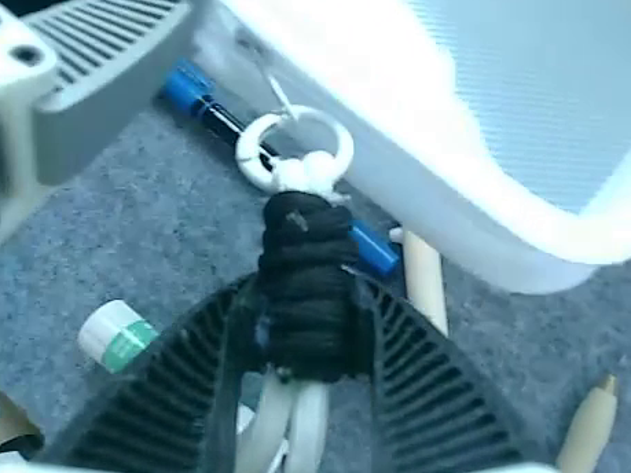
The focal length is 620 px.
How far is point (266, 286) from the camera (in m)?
0.116
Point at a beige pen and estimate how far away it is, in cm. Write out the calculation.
Location: (590, 429)
Edges: (571, 425), (608, 439)
Size in the image = √((608 - 571)² + (439 - 425)²) = 40 px
Real size ≈ 1.2 cm
Distance = focal length × real size / size in the image = 620 × 1.2 / 40 = 18.6 cm
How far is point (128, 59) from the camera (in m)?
0.123
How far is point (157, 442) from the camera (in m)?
0.083
